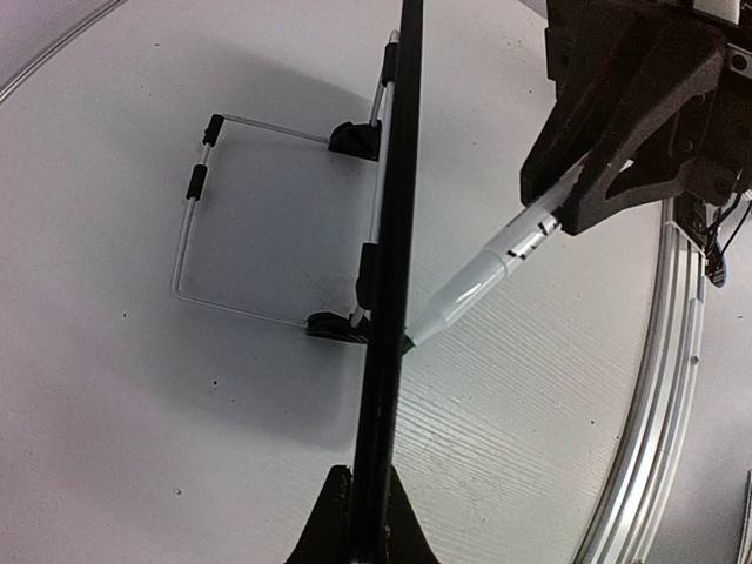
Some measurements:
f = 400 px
**Question:** Which edge of the metal strip near [619, 535], left or right as the camera sees it, should a person grab to hold it at the end nearest the gripper?
**Answer:** left

**Question:** If this photo were cropped to just its left half, would most of the marker near [508, 249] survive the crop?
**Answer:** no

